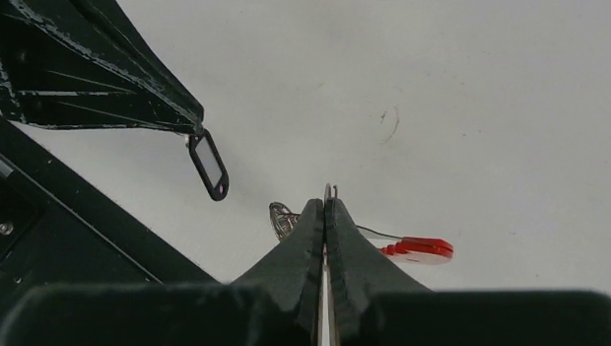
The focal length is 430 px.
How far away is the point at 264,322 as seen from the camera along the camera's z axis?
0.123 feet

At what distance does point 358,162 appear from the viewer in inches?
17.24

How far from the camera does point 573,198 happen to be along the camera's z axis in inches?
15.75

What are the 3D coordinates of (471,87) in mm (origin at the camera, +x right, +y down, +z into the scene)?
(178, -92, 443)

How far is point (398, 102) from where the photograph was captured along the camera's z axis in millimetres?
449

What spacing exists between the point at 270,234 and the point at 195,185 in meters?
0.10

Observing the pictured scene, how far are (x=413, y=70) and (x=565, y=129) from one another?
0.17 meters

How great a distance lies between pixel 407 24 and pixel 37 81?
1.269ft

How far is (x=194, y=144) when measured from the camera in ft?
0.82

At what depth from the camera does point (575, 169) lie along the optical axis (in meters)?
0.41

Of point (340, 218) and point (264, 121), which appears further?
point (264, 121)

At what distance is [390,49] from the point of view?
0.47m

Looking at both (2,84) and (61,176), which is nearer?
(2,84)

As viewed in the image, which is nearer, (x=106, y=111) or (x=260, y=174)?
(x=106, y=111)

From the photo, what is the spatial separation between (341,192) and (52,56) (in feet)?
0.96

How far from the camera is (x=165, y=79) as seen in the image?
0.21m

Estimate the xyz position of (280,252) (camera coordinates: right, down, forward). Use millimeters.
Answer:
(-5, 18, 96)
